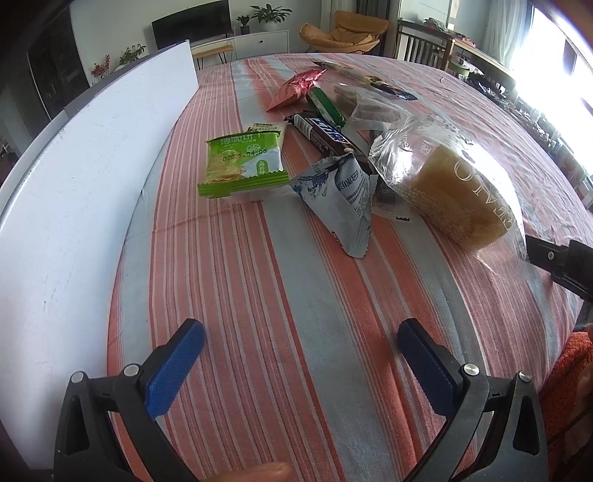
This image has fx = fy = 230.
Question: what depth is the blue-grey pouch @ (343, 196) at
[A] 77 millimeters
[B] 109 millimeters
[C] 153 millimeters
Answer: B

Question: Depth of the bagged milk toast loaf @ (452, 189) from the viewer?
[A] 236 millimeters
[B] 159 millimeters
[C] 107 millimeters
[D] 352 millimeters
Answer: C

Question: Which has the larger depth value, the dark chocolate bar @ (324, 135) or the green cracker pack @ (240, 165)?
[A] the green cracker pack
[B] the dark chocolate bar
Answer: B

Question: Calculate the distance from the red foil pack @ (296, 87) to the green cracker pack @ (240, 165).
[A] 741 millimeters
[B] 435 millimeters
[C] 255 millimeters
[D] 150 millimeters
Answer: D

Question: Using depth, how far is the dark chocolate bar @ (324, 135) from the blue-grey pouch @ (343, 196)?
[A] 84 millimeters
[B] 166 millimeters
[C] 118 millimeters
Answer: A

Question: Give me the direct distance from the surface at (265, 286) to the striped tablecloth @ (281, 281). In mm, please. A rough figure will do.
Answer: 9 millimeters

